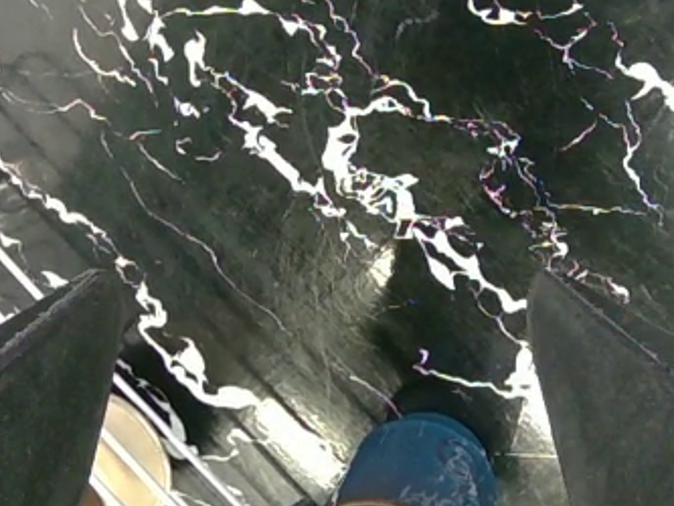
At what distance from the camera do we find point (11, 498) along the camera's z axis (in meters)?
0.102

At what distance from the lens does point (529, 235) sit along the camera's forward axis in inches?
12.65

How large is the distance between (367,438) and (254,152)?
0.440ft

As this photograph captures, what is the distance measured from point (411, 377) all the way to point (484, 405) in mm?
34

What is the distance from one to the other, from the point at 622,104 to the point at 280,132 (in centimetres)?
14.1

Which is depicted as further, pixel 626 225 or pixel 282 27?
pixel 282 27

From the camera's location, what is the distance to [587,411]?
11.8cm

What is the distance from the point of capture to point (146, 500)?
0.375 meters

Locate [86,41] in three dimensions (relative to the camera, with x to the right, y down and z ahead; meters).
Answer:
(-0.118, -0.099, 0.363)

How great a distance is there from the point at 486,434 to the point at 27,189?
25.4 cm

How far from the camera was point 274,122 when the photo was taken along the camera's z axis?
344 millimetres

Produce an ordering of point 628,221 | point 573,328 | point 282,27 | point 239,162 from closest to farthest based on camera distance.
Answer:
1. point 573,328
2. point 628,221
3. point 282,27
4. point 239,162

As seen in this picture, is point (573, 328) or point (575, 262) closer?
point (573, 328)

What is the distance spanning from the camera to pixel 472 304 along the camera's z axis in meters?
0.339

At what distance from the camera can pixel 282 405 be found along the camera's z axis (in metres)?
0.388

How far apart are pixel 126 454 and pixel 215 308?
76mm

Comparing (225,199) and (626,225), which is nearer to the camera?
(626,225)

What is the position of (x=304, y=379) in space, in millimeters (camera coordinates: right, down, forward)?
(-15, 59, 380)

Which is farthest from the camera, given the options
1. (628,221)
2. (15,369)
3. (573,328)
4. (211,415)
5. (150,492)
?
(211,415)

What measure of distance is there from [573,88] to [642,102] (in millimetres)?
25

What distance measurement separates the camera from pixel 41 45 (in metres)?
0.373

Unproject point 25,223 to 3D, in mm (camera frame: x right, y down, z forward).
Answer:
(-161, -15, 409)

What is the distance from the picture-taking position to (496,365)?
34.4cm
